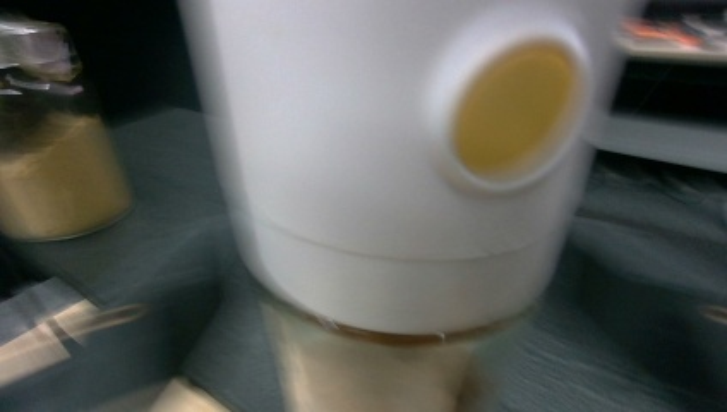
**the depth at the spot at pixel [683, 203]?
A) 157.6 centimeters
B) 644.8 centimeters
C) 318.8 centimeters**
A

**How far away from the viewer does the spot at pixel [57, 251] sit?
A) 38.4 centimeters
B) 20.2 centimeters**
B

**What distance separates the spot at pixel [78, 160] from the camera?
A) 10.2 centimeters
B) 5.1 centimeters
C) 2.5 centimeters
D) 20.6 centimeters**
D

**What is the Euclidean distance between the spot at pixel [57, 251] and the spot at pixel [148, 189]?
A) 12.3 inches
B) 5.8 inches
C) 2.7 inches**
C

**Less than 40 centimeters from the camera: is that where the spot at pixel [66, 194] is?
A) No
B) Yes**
B

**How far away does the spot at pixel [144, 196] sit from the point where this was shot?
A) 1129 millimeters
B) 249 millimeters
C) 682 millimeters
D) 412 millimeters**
B

